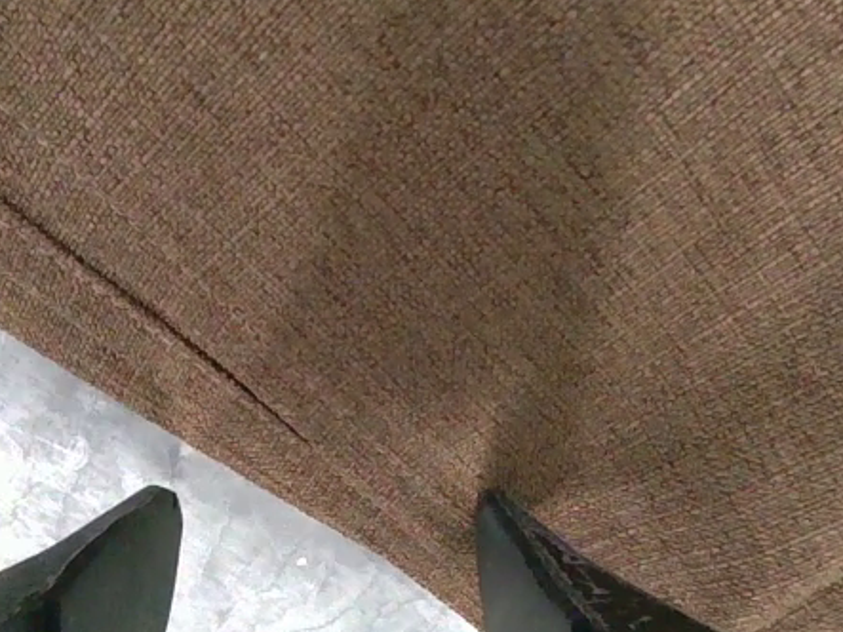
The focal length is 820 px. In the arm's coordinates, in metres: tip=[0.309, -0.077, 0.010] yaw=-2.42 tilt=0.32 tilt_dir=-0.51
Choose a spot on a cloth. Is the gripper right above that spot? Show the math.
Cloth: at (653, 235)
Going straight down, the gripper lands at: (324, 498)
Offset right in the image: about 0.048 m
Offset up in the image: about 0.053 m
Image right, in the arm's axes = (cos(yaw), sin(yaw)) = (cos(-2.42), sin(-2.42)) = (-0.751, -0.661)
Image up, in the arm's axes = (-sin(yaw), cos(yaw)) = (0.661, -0.751)
Move = offset right * image right + offset up * image up = 0.048 * (-0.751, -0.661) + 0.053 * (0.661, -0.751) = (-0.001, -0.072) m
Target = tip + move = (0.309, -0.077) + (-0.001, -0.072) = (0.308, -0.149) m
Distance to move = sqrt((-0.001)^2 + (-0.072)^2) = 0.072 m
Lined up (within 0.02 m)? 0.072 >= 0.02, so no
